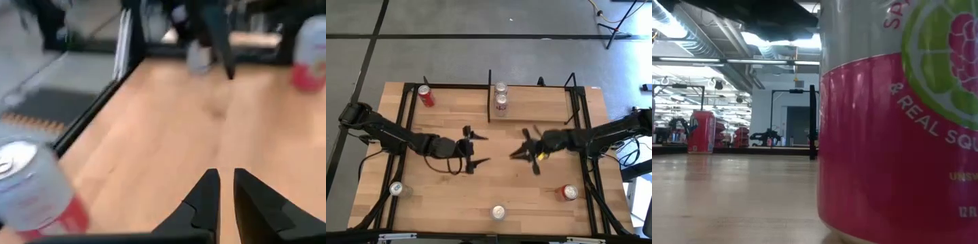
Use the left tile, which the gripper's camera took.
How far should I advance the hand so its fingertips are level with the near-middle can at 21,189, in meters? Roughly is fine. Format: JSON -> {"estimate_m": 0.08}
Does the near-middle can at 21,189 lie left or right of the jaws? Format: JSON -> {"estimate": "left"}
